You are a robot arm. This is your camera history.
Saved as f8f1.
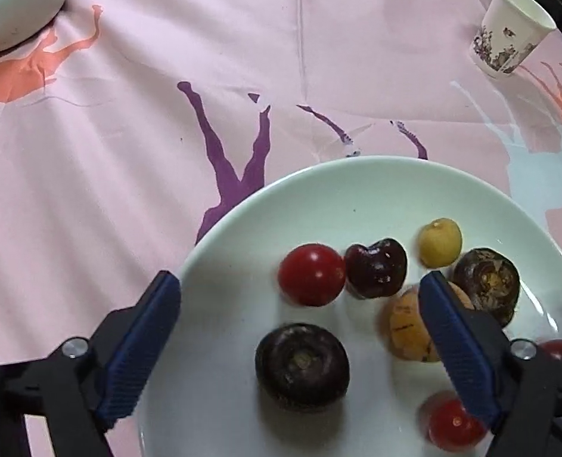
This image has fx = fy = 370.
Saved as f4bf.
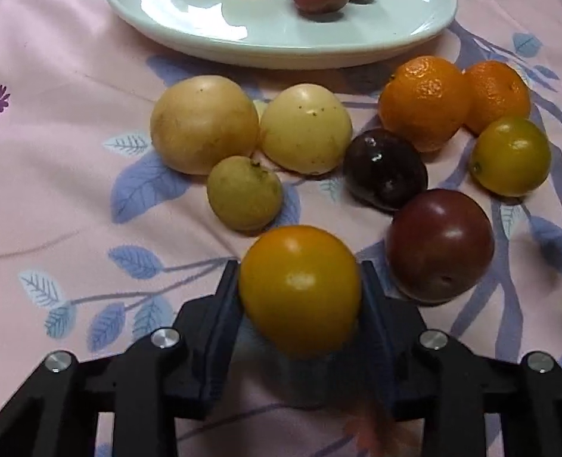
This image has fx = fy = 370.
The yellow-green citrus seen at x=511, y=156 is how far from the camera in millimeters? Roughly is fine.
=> 137 millimeters
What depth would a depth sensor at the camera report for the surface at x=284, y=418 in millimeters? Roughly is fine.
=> 107 millimeters
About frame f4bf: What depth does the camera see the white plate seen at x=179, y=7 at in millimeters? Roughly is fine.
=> 209 millimeters
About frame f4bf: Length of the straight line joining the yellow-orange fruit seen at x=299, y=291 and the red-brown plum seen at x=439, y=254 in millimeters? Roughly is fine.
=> 47 millimeters
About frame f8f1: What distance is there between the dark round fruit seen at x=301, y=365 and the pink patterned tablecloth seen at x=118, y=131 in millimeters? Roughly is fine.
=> 181 millimeters
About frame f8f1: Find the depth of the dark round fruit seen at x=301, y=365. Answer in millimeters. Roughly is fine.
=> 150 millimeters
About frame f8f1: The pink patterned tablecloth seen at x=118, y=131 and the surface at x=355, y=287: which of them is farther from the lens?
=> the pink patterned tablecloth seen at x=118, y=131
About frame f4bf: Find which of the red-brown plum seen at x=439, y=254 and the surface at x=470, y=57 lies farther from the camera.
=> the surface at x=470, y=57
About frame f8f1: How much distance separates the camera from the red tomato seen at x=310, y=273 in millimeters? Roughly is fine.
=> 165 millimeters
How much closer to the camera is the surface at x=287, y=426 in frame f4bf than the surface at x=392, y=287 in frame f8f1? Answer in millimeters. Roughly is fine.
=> 69 millimeters
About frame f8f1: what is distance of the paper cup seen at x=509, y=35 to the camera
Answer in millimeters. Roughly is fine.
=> 256 millimeters
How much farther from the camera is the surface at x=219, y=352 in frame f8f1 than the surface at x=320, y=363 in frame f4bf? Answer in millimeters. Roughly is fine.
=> 45 millimeters
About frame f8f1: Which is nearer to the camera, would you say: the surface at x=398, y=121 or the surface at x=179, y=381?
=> the surface at x=179, y=381
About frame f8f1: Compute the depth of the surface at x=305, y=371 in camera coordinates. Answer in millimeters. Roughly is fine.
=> 149 millimeters
